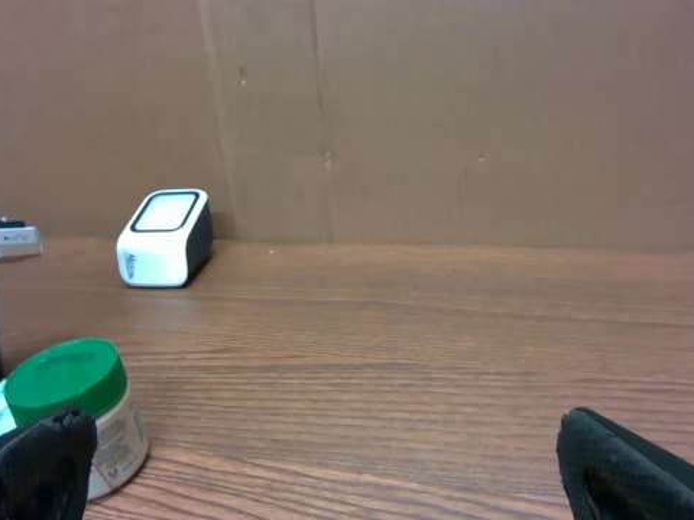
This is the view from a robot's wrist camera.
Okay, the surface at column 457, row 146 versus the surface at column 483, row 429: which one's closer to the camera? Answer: surface at column 483, row 429
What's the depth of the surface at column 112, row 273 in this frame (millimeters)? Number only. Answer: 614
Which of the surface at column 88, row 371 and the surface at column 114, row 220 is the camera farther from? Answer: surface at column 114, row 220
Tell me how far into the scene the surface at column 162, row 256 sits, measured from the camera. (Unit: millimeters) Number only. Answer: 544
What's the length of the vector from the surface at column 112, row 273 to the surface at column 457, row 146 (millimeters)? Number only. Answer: 474
